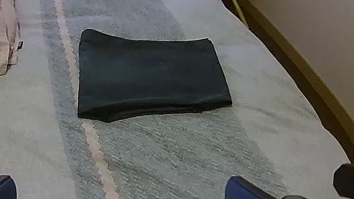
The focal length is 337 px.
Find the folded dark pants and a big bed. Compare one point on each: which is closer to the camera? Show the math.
Folded dark pants: at (152, 75), depth ≈ 77.9 cm
Big bed: at (174, 173), depth ≈ 59.2 cm
Depths: 59.2 < 77.9
Closer to the camera: big bed
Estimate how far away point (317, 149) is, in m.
0.618
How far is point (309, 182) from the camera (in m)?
0.562
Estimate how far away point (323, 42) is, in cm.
154.9
